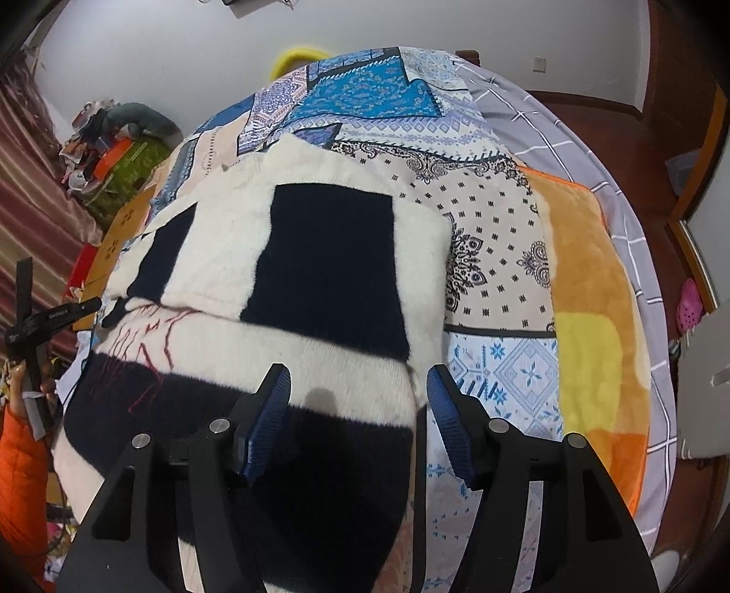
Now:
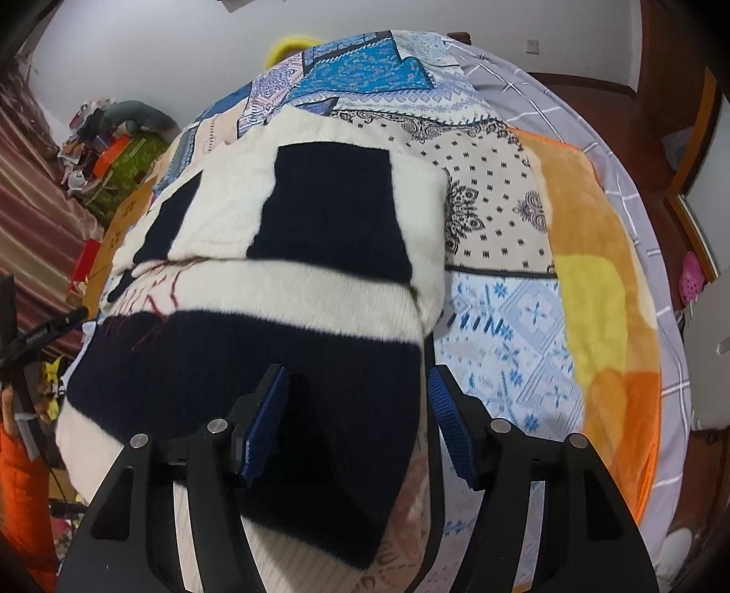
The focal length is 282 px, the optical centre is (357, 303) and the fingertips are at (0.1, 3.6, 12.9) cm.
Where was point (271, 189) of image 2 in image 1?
[266, 240]
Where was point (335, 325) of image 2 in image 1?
[330, 405]
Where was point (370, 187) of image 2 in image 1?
[370, 241]
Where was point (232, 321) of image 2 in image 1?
[228, 397]
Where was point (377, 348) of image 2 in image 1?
[370, 431]
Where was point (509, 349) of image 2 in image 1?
[500, 413]
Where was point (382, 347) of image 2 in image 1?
[375, 431]
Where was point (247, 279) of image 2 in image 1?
[242, 348]
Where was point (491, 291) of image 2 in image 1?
[488, 352]
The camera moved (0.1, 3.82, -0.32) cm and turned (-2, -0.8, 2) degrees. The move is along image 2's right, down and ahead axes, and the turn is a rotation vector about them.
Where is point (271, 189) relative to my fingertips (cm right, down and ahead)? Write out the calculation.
Same point in image 1: (266, 240)
Lens distortion: too large to triangulate
Depth ~ 20.4 cm
Right of the camera ~ -6.8 cm
Down from the camera ~ -9.1 cm
From the fingertips = (right, down, depth) - fingertips = (-6.8, -9.1, 20.4) - (0.1, 3.6, 12.9) = (-6.9, -12.7, 7.5) cm
Between the fingers? no
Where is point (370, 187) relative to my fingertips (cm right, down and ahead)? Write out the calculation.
Same point in image 1: (370, 241)
Lens distortion: too large to triangulate
Depth ~ 19.9 cm
Right of the camera ~ 1.0 cm
Down from the camera ~ -8.7 cm
From the fingertips = (right, down, depth) - fingertips = (1.0, -8.7, 19.9) - (0.1, 3.6, 12.9) = (0.9, -12.3, 7.0) cm
Between the fingers? no
